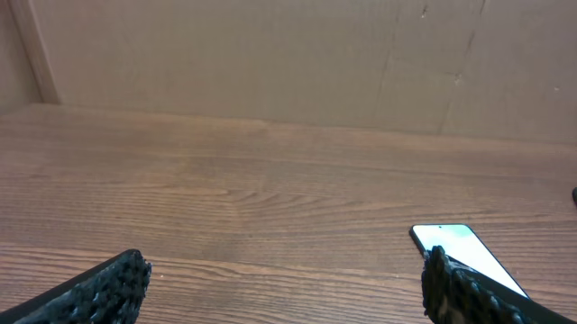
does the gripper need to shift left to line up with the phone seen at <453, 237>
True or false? False
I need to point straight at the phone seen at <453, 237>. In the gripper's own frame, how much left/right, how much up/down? 19.2cm right, 15.5cm down
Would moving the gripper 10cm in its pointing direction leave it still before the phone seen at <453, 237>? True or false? True
